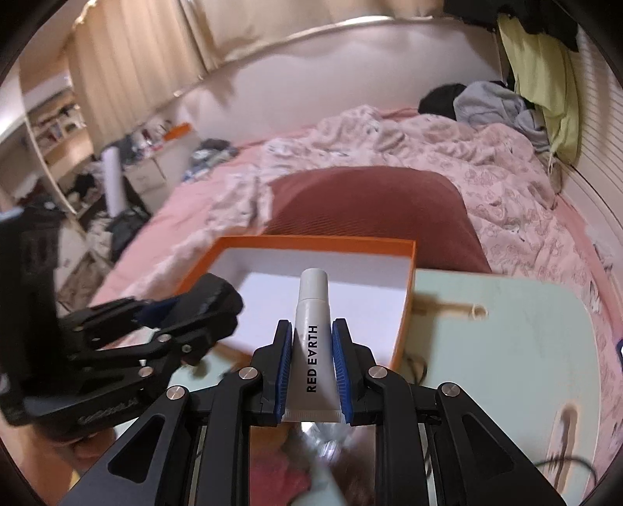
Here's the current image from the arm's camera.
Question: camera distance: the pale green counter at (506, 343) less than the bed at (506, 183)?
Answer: yes

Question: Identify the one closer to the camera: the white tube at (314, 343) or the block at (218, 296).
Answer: the white tube

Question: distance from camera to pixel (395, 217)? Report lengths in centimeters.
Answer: 25 cm

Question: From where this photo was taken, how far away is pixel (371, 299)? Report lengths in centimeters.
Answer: 24 cm

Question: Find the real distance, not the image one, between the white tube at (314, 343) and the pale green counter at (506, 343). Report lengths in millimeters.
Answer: 184 mm

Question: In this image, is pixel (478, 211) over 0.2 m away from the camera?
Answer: yes

